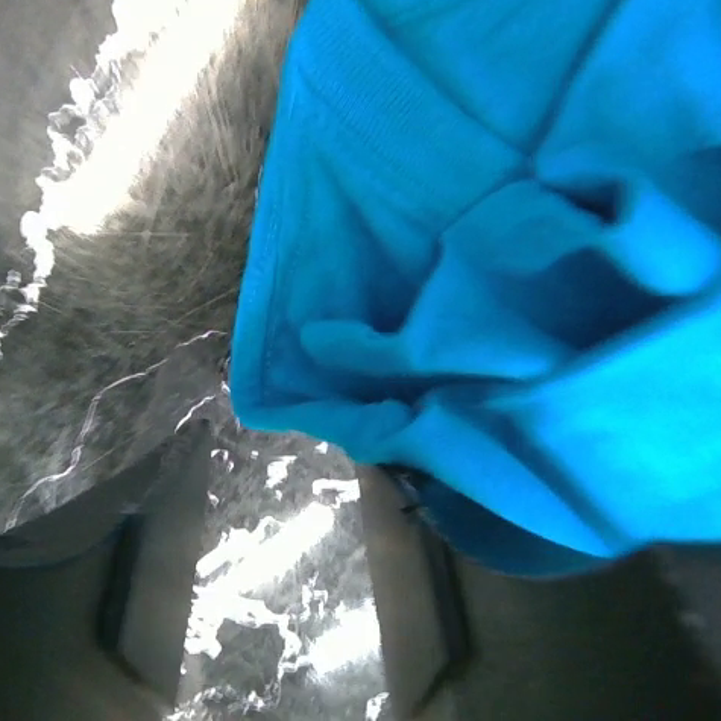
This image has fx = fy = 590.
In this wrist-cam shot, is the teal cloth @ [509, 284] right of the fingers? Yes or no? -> Yes.
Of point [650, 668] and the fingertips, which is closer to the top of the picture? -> The fingertips.
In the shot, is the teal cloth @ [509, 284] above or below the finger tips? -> Above.
